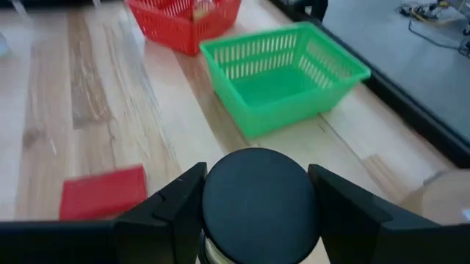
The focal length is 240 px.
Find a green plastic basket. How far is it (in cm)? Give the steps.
Location: (284, 73)
Edge pixels: (274, 31), (306, 118)
Apparent span = sqrt((306 - 274)**2 + (118 - 31)**2) = 93 px
Physical span ~ 11.4 cm
Depth = focal length * physical span / apparent span = 240 * 11.4 / 93 = 29.4 cm
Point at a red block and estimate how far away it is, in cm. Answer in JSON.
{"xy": [101, 195], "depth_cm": 18.7}
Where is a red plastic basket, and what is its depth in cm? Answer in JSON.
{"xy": [169, 26], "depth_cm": 31.2}
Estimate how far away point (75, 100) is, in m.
0.269
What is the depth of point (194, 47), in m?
0.328
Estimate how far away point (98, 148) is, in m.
0.232
